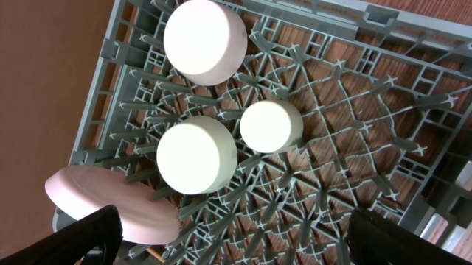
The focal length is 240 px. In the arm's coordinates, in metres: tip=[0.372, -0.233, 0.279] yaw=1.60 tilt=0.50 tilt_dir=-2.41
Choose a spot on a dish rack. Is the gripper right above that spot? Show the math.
Dish rack: at (366, 62)
Spot straight below the gripper: (294, 148)
Error right in the picture ≈ 0.088 m
Error up in the picture ≈ 0.117 m
Picture right, in the arm's axes = (cos(yaw), sin(yaw)) = (cos(1.60), sin(1.60)) = (-0.029, 1.000)
Picture up, in the arm's axes = (-sin(yaw), cos(yaw)) = (-1.000, -0.029)
Move = error right × picture right + error up × picture up = 0.088 × (-0.029, 1.000) + 0.117 × (-1.000, -0.029) = (-0.120, 0.085) m
New position = tip + move = (0.372, -0.233) + (-0.120, 0.085) = (0.252, -0.148) m
Length of the move = √((-0.120)² + 0.085²) = 0.147 m
Lined up (within 0.02 m)? 0.147 ≥ 0.02, so no
